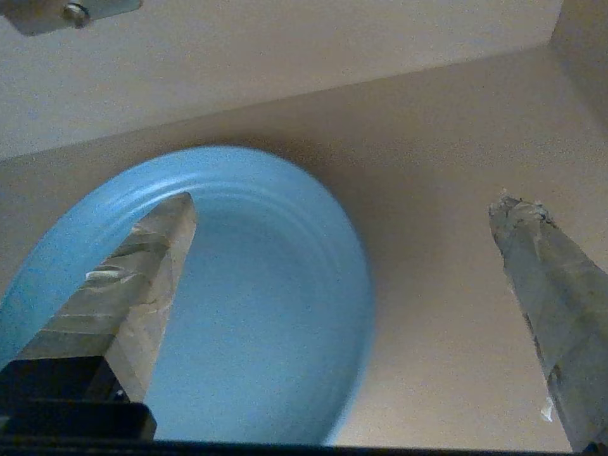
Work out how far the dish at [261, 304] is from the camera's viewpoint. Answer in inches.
8.4 in

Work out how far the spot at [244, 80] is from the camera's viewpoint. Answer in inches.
10.9 in

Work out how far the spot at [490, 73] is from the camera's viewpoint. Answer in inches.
10.1 in

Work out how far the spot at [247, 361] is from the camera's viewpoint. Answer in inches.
7.9 in

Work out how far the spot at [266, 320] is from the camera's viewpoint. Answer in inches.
8.2 in

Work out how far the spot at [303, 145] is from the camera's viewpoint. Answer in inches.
10.3 in

